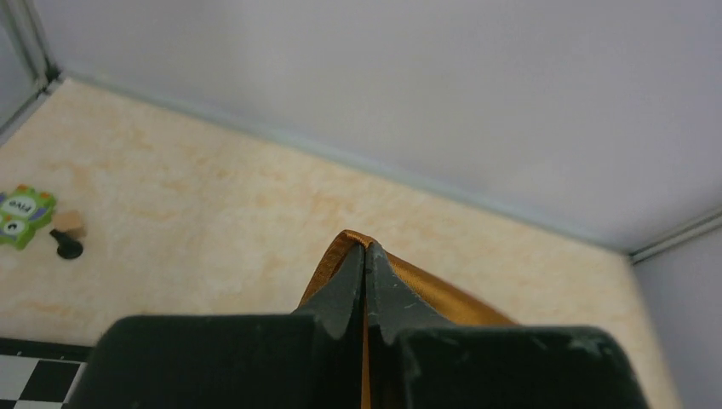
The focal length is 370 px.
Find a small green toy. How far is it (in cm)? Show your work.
Position in the image: (25, 204)
Opposite edges: (28, 186), (28, 243)
Span in pixels = 243 - 186 = 57 px
Physical span ~ 6.9 cm
Distance = focal length * physical span / span in pixels = 370 * 6.9 / 57 = 44.8 cm
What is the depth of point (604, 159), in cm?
63.0
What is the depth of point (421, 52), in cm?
50.6
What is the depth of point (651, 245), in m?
0.806
